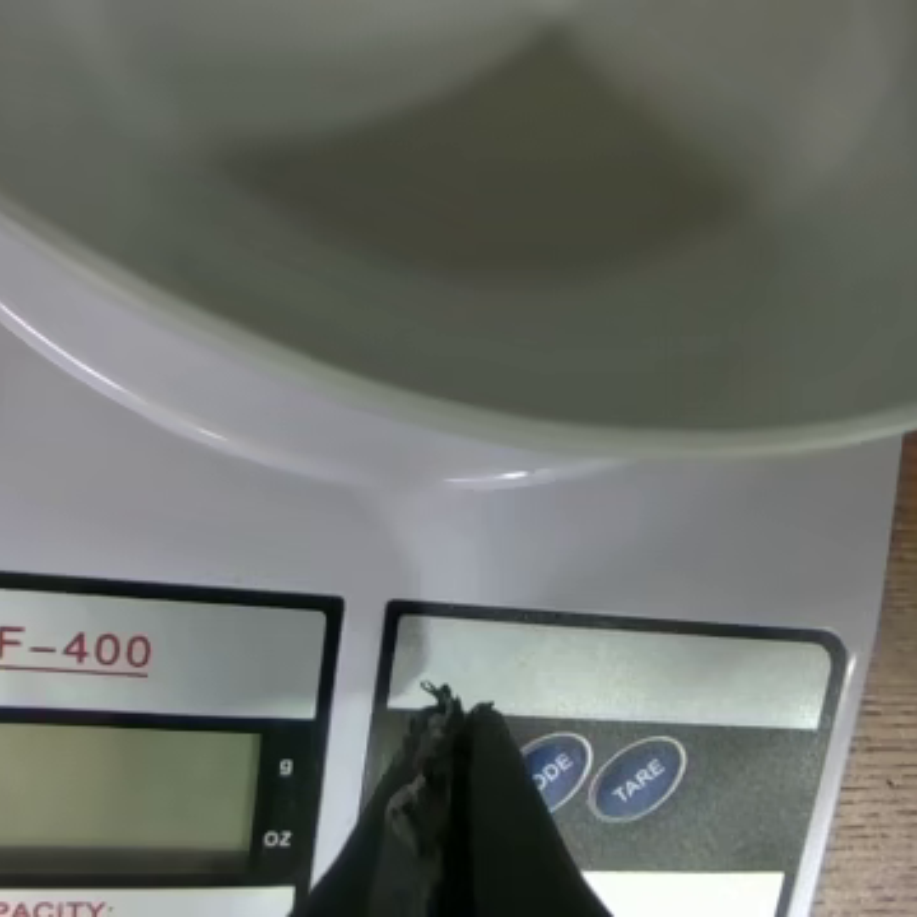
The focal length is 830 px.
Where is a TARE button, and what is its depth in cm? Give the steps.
Pixel: (635, 785)
Endpoints: (591, 807), (683, 754)
Apparent span = √((683 − 591)² + (807 − 754)²) = 106 px
Physical span ≈ 1.5 cm
Depth = focal length × physical span ÷ apparent span = 830 × 1.5 ÷ 106 = 11.7 cm
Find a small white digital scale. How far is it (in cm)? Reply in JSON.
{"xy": [75, 635], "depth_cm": 10.1}
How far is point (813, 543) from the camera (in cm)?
11.9
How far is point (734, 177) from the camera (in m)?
0.09
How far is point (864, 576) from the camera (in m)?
0.12
